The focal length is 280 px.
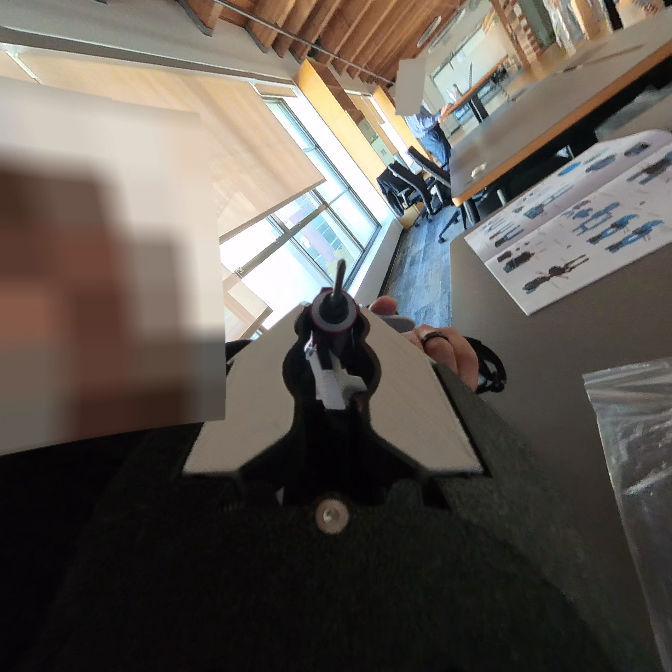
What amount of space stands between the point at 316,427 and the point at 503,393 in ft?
0.67

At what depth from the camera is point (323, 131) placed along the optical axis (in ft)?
14.49

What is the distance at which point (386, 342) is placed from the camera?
0.340ft

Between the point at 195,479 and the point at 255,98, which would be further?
the point at 255,98

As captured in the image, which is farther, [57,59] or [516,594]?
[57,59]

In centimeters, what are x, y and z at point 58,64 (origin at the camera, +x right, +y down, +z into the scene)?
(-161.2, -157.7, 164.0)

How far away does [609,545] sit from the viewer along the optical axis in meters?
0.18

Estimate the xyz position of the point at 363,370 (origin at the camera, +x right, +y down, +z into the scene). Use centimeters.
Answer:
(1.0, 1.3, 10.8)

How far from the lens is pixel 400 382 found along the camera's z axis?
0.284 ft

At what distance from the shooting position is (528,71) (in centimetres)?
468.6

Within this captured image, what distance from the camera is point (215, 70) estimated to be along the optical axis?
8.997ft

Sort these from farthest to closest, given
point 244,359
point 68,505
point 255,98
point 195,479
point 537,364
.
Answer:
point 255,98
point 537,364
point 68,505
point 244,359
point 195,479

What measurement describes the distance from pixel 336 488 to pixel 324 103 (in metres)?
5.35

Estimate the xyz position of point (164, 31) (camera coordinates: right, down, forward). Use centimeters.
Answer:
(-146.1, -258.8, 240.2)

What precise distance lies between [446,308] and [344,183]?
3590 millimetres

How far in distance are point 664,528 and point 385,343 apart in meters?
0.21

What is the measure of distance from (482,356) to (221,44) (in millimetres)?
4450

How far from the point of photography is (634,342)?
9.91 inches

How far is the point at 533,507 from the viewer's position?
0.06 metres

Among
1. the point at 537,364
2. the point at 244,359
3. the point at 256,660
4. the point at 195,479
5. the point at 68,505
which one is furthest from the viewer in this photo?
the point at 537,364

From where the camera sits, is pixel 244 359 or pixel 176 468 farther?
pixel 244 359

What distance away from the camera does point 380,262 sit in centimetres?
372.3

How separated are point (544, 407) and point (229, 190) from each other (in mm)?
2582
